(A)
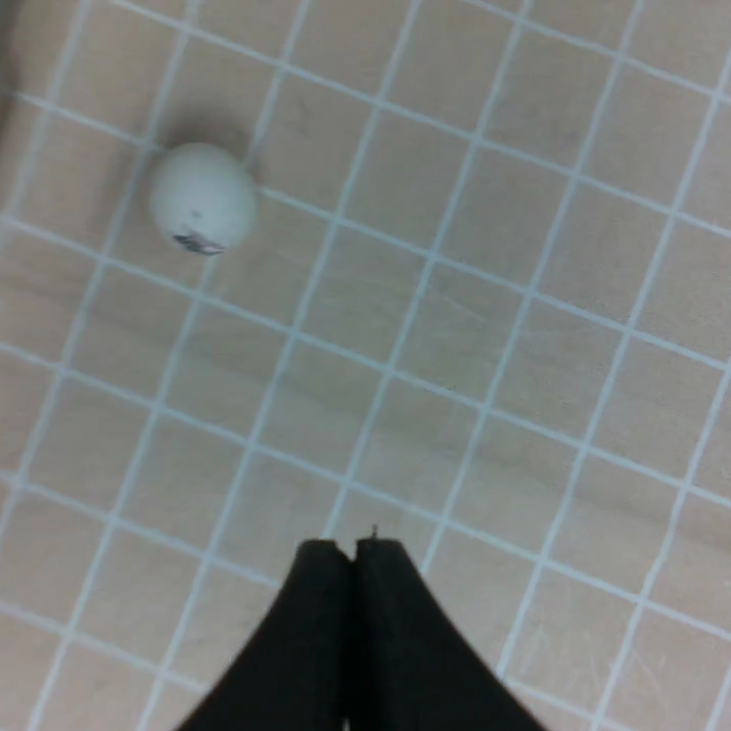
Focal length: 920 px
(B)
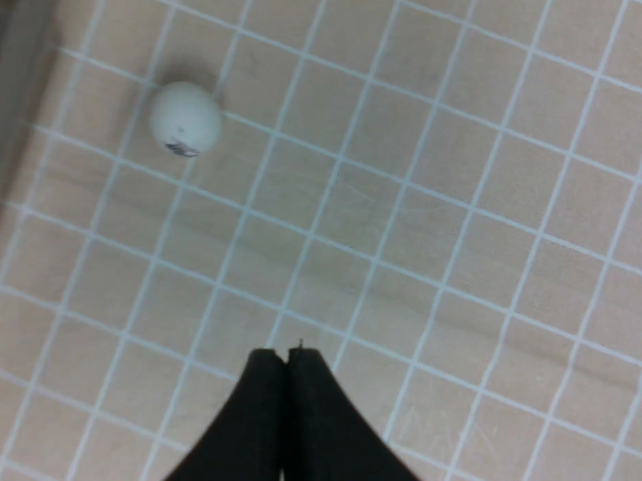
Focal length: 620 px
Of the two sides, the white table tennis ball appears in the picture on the left.
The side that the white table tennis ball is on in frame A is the left.
